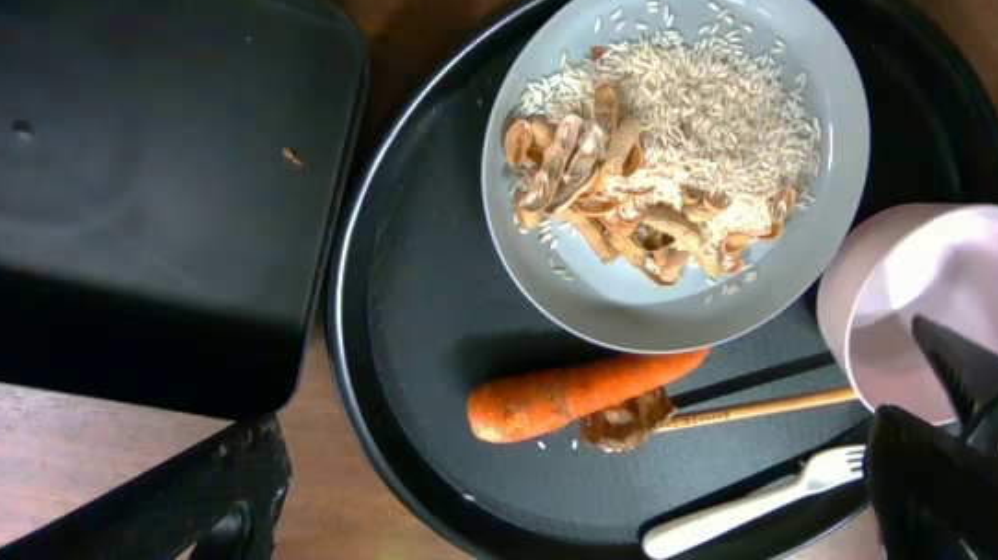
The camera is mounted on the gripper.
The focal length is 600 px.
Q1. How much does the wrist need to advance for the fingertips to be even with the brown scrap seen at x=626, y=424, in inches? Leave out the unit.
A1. 6.7

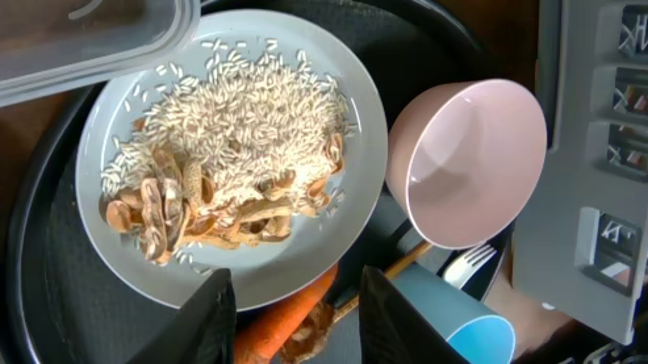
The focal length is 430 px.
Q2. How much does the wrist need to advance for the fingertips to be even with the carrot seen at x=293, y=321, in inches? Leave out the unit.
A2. 5.4

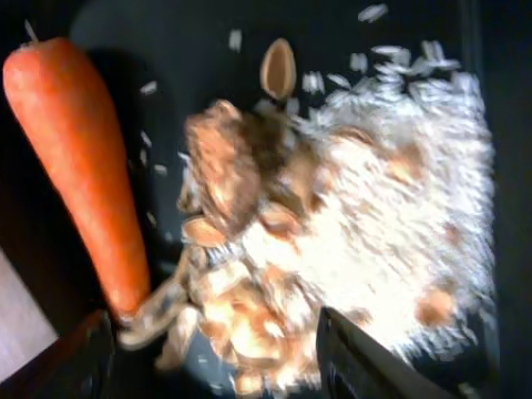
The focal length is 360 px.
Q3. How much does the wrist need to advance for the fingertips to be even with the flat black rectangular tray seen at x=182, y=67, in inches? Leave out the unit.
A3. 2.9

